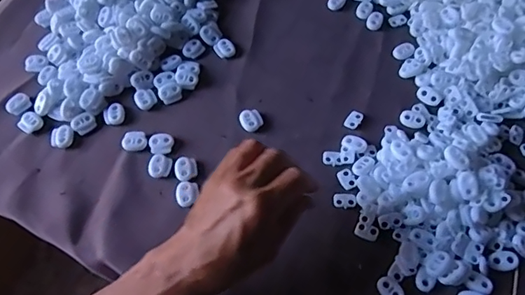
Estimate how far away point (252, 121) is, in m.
0.44
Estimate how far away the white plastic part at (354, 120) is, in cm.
44.1
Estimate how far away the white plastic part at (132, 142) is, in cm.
43.5
